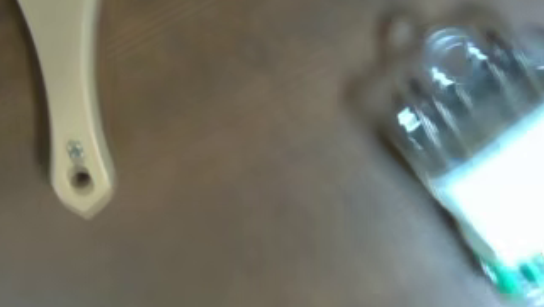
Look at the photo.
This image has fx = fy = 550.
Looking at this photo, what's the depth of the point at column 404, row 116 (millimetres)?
245
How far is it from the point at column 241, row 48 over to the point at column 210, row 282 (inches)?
4.5
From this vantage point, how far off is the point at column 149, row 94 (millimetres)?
240
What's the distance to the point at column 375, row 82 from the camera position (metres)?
0.245
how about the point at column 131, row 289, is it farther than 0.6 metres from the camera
No.
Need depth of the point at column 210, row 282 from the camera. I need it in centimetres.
26.8
